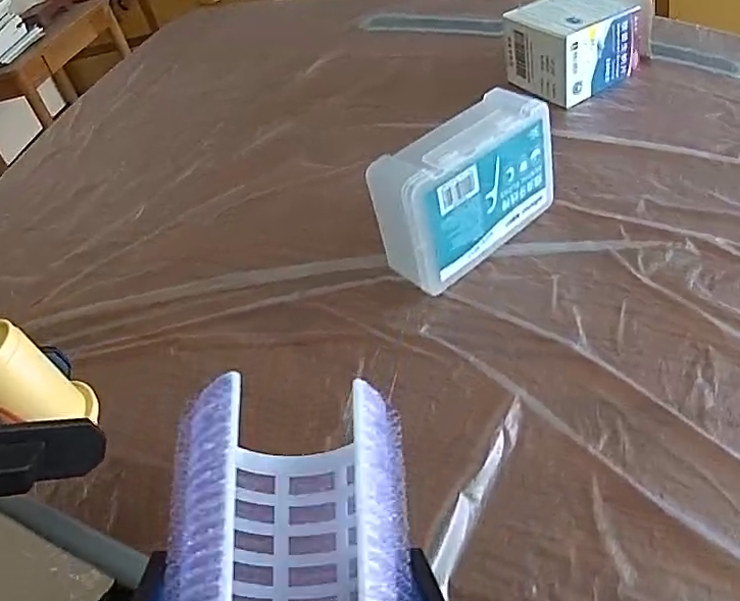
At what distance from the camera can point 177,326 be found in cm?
26.4

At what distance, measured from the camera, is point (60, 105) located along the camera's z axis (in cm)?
207.7

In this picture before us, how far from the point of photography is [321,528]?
0.095 meters

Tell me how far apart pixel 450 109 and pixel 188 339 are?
0.198 meters

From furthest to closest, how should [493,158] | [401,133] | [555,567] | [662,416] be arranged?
[401,133] > [493,158] > [662,416] > [555,567]

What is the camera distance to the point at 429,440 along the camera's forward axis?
209mm

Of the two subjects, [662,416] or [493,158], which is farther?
[493,158]

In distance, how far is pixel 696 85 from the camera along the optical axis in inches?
13.49

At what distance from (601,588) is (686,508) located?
0.040m

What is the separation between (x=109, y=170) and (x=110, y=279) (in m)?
0.110

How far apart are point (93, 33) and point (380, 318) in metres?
1.933

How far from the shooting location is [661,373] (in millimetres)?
213

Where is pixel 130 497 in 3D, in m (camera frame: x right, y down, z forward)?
(-0.088, 0.071, 0.210)

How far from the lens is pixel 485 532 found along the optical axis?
0.184 metres

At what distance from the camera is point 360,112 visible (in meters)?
0.359

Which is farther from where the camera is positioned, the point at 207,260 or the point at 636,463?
the point at 207,260

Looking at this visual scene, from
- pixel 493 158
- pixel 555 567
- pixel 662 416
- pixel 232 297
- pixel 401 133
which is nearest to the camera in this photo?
pixel 555 567

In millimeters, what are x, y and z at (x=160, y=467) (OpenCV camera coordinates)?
(-77, 61, 217)

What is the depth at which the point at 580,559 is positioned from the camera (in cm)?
17.3

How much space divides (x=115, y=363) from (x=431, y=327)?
0.441 feet

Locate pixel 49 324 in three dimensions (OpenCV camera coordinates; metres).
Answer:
(-0.156, 0.007, 0.280)

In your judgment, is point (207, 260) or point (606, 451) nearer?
point (606, 451)

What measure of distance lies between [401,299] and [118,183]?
8.07 inches
